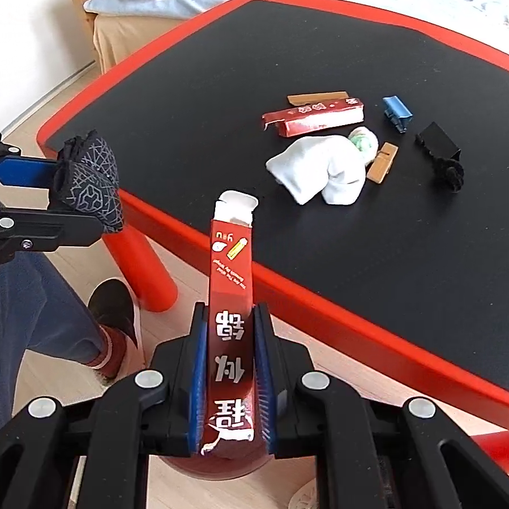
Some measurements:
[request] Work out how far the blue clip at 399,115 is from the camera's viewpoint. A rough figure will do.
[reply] 10 inches
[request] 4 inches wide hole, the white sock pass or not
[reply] Yes
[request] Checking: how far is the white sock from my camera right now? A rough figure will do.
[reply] 9 inches
